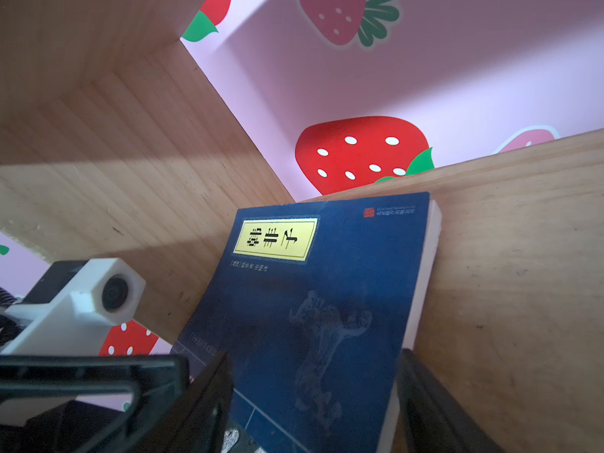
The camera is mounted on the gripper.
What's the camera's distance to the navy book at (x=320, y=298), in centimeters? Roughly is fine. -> 14
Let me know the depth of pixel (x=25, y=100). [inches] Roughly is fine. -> 6
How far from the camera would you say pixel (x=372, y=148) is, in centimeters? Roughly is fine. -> 31
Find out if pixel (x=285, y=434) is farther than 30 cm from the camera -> no
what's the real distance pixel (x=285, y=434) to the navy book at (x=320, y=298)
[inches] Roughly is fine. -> 2
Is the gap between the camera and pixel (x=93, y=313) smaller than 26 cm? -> yes
